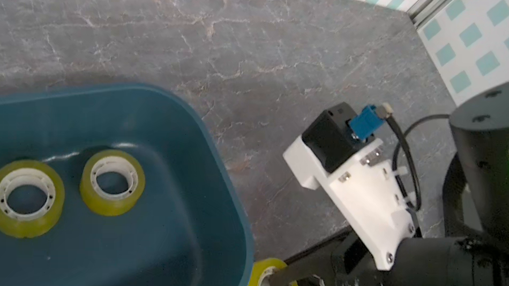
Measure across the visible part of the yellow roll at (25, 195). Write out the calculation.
Actual size: about 5.0 cm
Edge pixels: (25, 160), (25, 237)
Size in the image = 237 - 160 = 77 px
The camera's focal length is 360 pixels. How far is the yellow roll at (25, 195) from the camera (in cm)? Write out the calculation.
Distance = focal length * actual size / size in the image = 360 * 5.0 / 77 = 23.4 cm
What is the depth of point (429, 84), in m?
0.594
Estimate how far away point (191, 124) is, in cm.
27.9
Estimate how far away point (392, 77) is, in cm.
55.1
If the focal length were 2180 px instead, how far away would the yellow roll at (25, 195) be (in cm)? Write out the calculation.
Distance = focal length * actual size / size in the image = 2180 * 5.0 / 77 = 141.6 cm
